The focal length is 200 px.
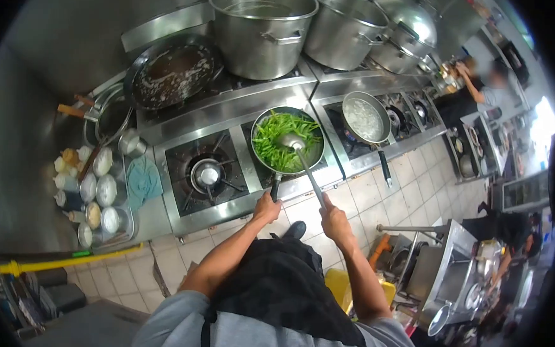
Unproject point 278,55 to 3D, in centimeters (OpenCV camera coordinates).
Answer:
(1.0, -44.6, 63.8)

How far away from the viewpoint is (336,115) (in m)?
0.885

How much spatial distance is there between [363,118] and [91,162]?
1.287 meters

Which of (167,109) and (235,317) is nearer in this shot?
(235,317)

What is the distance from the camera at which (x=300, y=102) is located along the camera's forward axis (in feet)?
2.939

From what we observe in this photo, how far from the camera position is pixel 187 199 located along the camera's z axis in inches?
28.03

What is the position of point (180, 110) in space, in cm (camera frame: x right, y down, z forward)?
(-37.4, -24.5, 66.0)

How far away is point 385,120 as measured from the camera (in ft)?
2.998

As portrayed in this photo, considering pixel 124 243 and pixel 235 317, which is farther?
pixel 124 243

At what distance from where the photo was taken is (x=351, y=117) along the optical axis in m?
0.869

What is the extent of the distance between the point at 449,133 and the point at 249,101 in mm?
2509

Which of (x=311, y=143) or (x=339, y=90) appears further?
(x=339, y=90)

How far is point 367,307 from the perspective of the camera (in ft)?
1.126

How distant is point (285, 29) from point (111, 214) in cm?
94.6

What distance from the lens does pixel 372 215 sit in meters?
1.572

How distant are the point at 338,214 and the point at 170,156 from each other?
0.686 meters

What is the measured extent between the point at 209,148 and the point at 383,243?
4.747 feet

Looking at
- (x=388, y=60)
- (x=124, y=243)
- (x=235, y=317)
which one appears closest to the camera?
(x=235, y=317)

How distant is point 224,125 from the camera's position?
81.8cm

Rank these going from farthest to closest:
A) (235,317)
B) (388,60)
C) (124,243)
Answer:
(388,60) → (124,243) → (235,317)

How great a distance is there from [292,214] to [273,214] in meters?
0.949

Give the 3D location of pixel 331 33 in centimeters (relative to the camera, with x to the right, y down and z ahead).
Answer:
(23.2, -58.0, 63.6)

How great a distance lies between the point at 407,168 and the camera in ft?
5.705
